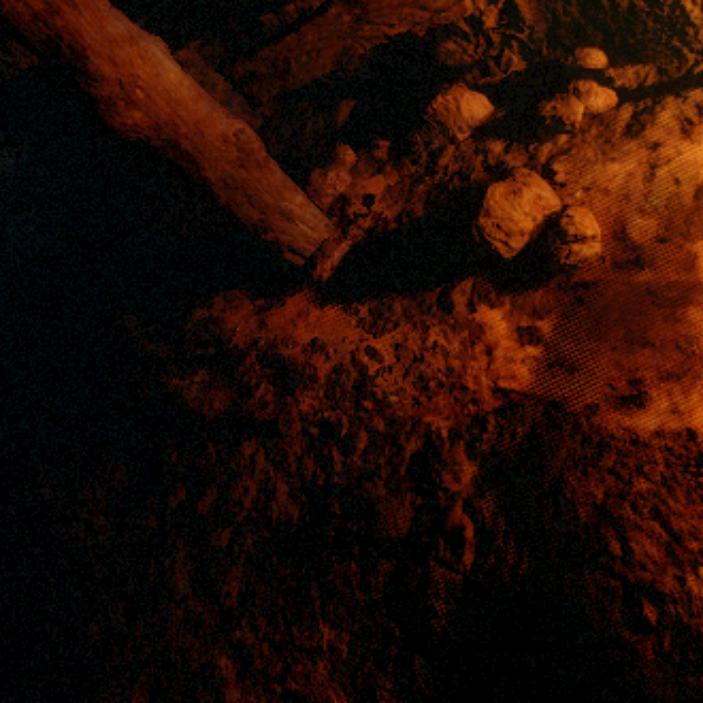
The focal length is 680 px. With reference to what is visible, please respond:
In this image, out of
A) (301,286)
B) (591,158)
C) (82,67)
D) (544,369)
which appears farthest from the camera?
(301,286)

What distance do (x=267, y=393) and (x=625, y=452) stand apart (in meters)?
1.58

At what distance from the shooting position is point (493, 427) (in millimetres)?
2639

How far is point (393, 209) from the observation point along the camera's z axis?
128 inches

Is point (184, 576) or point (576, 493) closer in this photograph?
point (576, 493)

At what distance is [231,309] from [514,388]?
1.53 metres

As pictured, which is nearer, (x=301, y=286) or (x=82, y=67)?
(x=82, y=67)

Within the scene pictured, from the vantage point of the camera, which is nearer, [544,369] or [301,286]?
[544,369]

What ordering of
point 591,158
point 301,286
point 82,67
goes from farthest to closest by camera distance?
point 301,286 → point 591,158 → point 82,67

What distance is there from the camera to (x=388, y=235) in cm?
321

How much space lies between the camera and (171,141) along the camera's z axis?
255cm

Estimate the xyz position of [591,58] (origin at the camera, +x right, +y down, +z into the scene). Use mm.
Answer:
(1033, -1280, 2887)

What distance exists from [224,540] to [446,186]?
1831mm

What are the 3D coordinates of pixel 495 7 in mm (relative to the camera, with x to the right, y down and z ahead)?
(649, -1559, 2925)

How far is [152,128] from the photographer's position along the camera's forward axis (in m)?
2.46

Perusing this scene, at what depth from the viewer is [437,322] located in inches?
116

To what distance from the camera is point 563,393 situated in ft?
8.22

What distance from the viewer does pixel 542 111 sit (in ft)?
9.50

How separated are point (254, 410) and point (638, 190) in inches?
73.4

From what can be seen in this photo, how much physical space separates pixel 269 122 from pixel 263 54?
1.49 m

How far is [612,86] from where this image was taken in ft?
9.34

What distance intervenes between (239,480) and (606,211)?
1883 millimetres

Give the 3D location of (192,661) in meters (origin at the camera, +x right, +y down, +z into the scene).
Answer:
(-0.63, 1.16, 2.84)
